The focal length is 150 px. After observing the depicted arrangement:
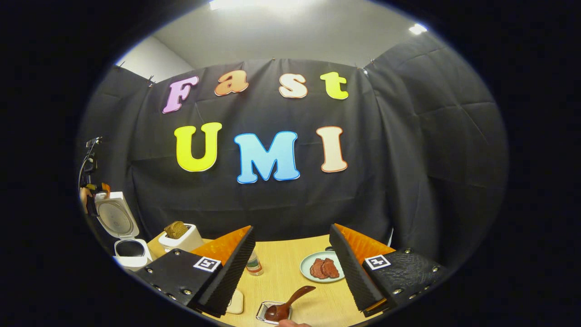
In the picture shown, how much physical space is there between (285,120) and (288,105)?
113mm

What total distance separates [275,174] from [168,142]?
28.38 inches

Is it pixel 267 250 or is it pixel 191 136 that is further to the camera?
pixel 191 136

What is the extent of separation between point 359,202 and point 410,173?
0.368 metres

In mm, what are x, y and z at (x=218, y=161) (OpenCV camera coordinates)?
(-407, -28, 734)

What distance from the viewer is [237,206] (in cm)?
73.7

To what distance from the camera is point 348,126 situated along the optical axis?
31.89 inches

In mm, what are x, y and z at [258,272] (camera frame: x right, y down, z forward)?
(-121, 430, 382)

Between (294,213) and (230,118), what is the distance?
2.321 feet

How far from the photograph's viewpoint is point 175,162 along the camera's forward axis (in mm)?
678

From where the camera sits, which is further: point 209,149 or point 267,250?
point 209,149

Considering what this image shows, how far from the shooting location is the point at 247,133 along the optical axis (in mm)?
755

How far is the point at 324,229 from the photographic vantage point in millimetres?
766

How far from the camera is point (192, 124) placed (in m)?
0.710

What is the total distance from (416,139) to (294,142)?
703mm

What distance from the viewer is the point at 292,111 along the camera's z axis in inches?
30.84

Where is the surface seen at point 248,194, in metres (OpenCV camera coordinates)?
(-0.229, 0.168, 0.744)

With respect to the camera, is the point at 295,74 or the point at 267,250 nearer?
the point at 267,250

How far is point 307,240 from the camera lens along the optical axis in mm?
625

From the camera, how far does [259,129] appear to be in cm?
76.2

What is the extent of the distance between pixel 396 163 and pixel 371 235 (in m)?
0.537
